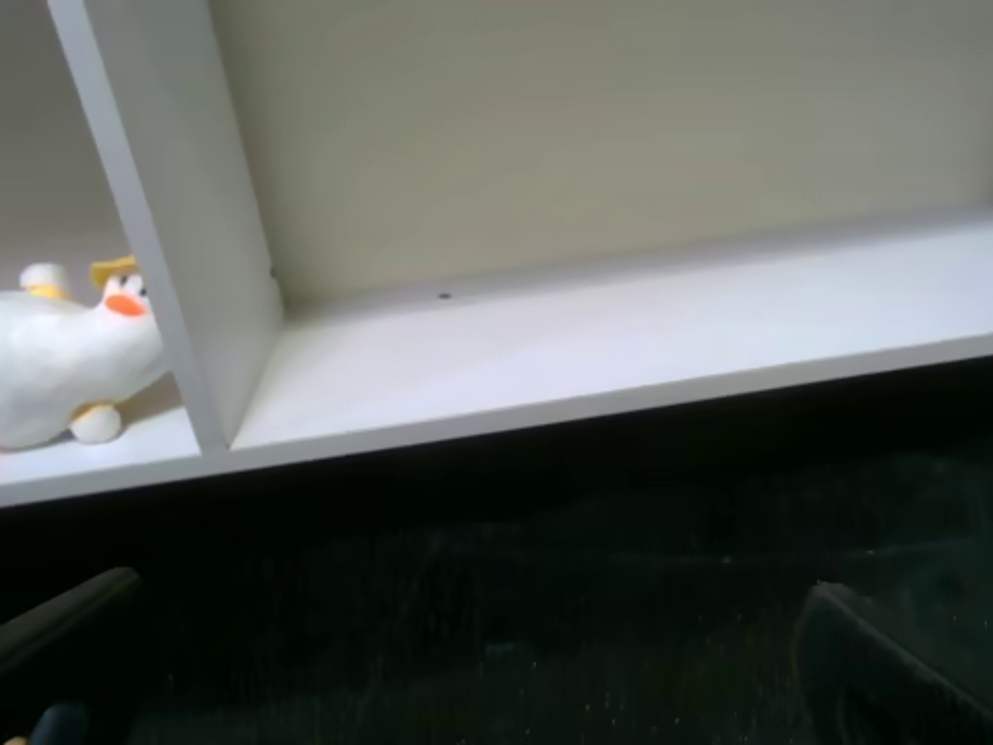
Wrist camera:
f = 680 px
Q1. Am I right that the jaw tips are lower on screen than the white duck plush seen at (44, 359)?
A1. Yes.

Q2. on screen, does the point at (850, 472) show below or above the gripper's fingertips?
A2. The point at (850, 472) appears above the gripper's fingertips in the photo.

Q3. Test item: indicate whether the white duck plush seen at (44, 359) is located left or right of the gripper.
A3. With the gripper as reference, the white duck plush seen at (44, 359) sits to the left.

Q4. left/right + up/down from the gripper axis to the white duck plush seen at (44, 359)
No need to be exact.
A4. In the gripper's frame, pointing the fingers straight at the white duck plush seen at (44, 359) calls for a shift of 19 centimeters left and 6 centimeters down.

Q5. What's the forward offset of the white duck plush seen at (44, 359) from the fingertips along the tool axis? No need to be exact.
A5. The gripper's remaining advance to be level with the white duck plush seen at (44, 359) is 19 centimeters.

